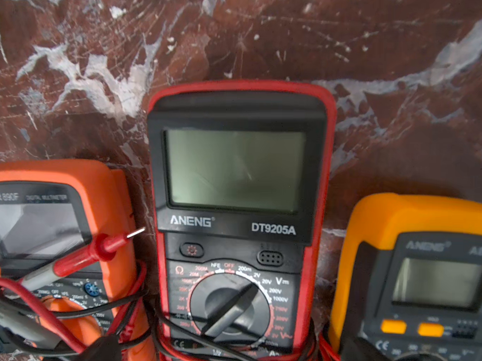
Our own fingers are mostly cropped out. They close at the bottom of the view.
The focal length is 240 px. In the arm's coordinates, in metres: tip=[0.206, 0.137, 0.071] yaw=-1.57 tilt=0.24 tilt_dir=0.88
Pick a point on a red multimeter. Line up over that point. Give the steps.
Red multimeter: pixel (239, 217)
Going straight down, the gripper lands at: (241, 295)
Error right in the image: about -0.003 m
Error up in the image: about 0.039 m
Image right, in the arm's axes = (cos(yaw), sin(yaw)) = (cos(-1.57), sin(-1.57)) = (0.001, -1.000)
Image up, in the arm's axes = (-sin(yaw), cos(yaw)) = (1.000, 0.001)
Move = error right * image right + error up * image up = -0.003 * (0.001, -1.000) + 0.039 * (1.000, 0.001) = (0.039, 0.003) m
New position = tip + move = (0.206, 0.137) + (0.039, 0.003) = (0.245, 0.140) m
Length of the move = sqrt(0.039^2 + 0.003^2) = 0.039 m
Already lined up (within 0.02 m)? 0.039 >= 0.02, so no
